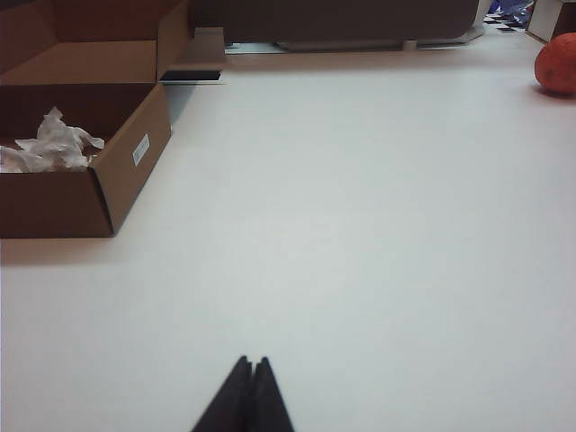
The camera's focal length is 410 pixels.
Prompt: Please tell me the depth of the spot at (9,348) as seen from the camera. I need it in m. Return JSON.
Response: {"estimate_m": 0.244}

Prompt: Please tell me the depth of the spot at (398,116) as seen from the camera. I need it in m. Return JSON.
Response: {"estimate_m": 0.502}

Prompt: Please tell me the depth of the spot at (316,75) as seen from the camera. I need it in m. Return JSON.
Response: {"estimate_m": 0.627}

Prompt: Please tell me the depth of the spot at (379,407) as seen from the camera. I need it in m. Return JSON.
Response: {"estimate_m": 0.212}

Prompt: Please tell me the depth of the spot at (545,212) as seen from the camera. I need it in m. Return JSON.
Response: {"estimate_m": 0.341}

